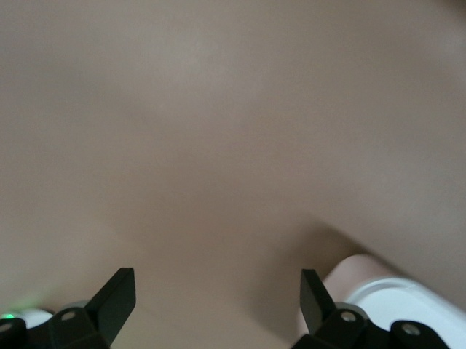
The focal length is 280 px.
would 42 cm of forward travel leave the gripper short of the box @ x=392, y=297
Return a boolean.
false
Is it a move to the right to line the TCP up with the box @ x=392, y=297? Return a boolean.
true
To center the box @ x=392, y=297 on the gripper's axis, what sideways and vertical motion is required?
right by 22.4 cm and down by 12.0 cm
